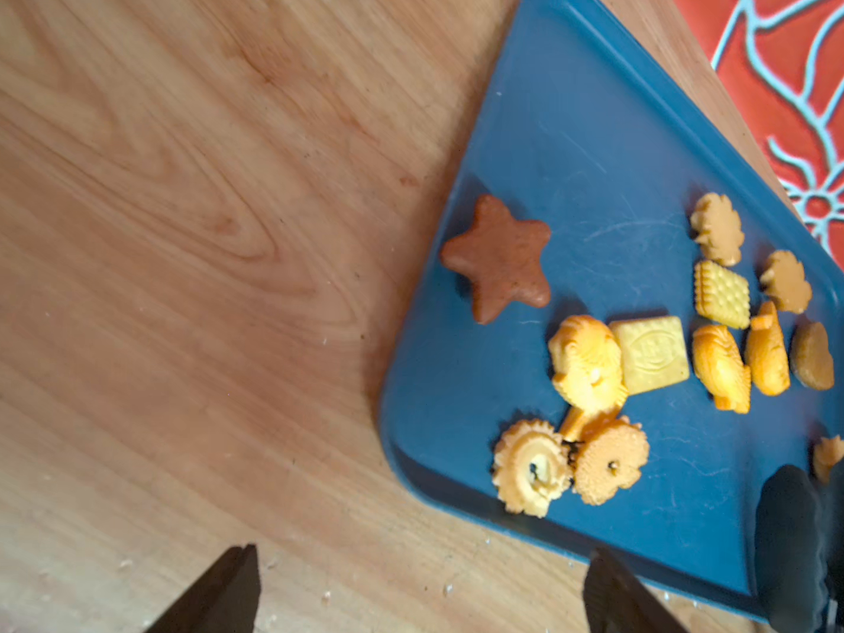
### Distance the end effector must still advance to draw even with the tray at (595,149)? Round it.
7 inches.

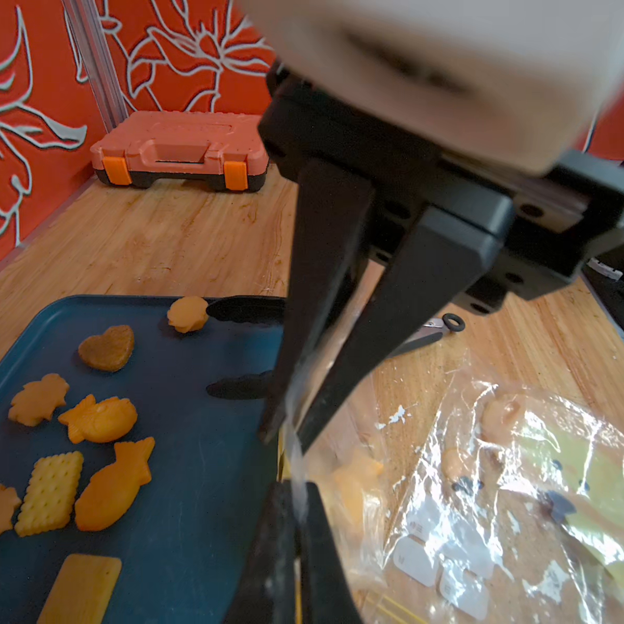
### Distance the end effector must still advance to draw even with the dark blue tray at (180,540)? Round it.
3 inches.

